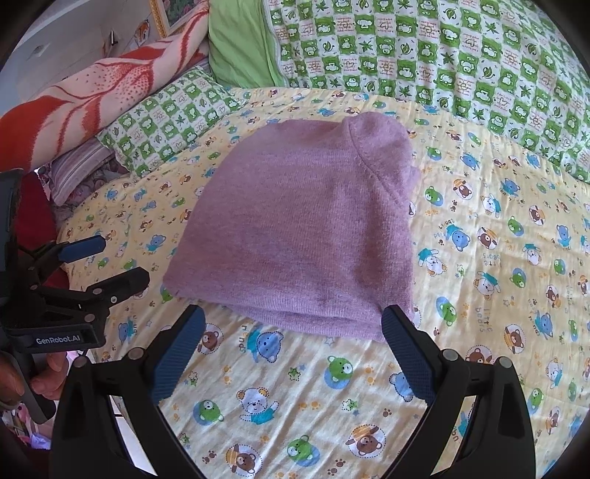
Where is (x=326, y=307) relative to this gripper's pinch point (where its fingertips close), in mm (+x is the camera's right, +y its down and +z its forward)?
(22, 7, 22)

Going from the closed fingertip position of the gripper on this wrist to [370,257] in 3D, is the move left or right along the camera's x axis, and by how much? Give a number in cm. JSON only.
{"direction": "right", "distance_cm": 5.2}

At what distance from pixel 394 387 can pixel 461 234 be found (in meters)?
0.179

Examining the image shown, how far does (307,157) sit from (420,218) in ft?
0.468

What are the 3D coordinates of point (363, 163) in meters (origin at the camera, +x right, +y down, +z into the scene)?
(0.064, -0.074, 0.193)

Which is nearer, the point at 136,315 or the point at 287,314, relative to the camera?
the point at 287,314

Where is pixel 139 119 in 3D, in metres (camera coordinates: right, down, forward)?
(-0.351, -0.285, 0.373)

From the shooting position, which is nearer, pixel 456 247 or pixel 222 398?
pixel 222 398

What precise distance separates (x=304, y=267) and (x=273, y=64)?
510mm

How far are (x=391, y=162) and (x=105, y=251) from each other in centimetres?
42.9

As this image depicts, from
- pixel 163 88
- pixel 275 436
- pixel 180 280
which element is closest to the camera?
pixel 275 436

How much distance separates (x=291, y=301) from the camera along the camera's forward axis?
158 millimetres

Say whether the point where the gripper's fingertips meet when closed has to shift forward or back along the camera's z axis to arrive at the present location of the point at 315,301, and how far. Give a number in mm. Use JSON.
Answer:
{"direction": "forward", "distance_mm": 24}

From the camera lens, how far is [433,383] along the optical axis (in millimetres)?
55

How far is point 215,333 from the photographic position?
0.187 meters

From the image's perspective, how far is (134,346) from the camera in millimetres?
177

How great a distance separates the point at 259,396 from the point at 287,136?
0.303 meters

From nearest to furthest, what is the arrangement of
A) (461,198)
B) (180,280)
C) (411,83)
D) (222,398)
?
(222,398) → (180,280) → (461,198) → (411,83)

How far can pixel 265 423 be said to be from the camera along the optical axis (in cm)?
13.4

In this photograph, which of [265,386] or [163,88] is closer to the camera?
[265,386]

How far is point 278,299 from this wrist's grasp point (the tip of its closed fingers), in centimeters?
3.3

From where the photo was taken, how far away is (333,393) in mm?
146

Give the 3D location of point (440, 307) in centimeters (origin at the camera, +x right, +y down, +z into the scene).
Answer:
(13.4, 5.8, 17.2)

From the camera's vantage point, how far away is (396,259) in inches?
5.61

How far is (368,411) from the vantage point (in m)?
0.132

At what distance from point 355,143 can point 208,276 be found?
18.5 centimetres

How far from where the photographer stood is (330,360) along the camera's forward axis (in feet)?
0.535
